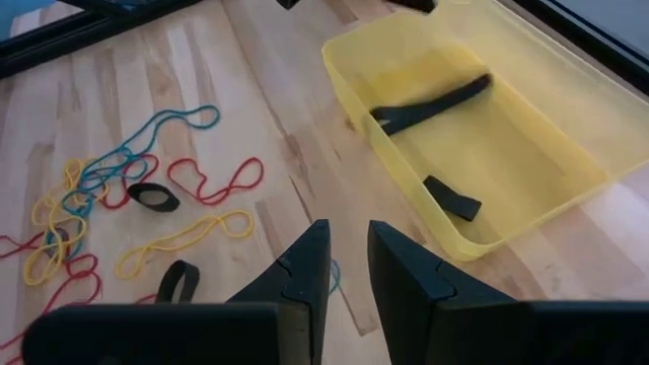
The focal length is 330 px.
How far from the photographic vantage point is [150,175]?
0.378 m

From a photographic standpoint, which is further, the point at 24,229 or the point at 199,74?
the point at 199,74

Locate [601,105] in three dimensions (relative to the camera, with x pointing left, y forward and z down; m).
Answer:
(-0.243, 0.284, -0.065)

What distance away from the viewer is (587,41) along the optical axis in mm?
365

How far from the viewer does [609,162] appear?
292 millimetres

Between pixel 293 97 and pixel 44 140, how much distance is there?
1.119 feet

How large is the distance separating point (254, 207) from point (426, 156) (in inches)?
7.13

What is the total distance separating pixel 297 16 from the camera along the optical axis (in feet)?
1.596

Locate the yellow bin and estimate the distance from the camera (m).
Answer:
(528,152), 0.317 m

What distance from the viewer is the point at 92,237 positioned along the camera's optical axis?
347 millimetres

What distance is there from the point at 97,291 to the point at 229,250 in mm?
133

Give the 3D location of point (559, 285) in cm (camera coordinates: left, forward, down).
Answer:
(-18.6, 25.8, 8.2)

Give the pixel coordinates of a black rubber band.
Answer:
(436,101)

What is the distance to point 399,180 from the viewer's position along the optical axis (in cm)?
31.4

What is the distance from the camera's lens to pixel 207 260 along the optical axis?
0.315 m

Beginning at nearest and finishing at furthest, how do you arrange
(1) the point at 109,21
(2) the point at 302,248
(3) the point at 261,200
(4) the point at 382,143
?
(2) the point at 302,248 → (4) the point at 382,143 → (3) the point at 261,200 → (1) the point at 109,21

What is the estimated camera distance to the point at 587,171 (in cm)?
29.9

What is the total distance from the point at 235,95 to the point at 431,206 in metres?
0.287

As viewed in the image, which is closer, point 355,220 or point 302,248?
point 302,248
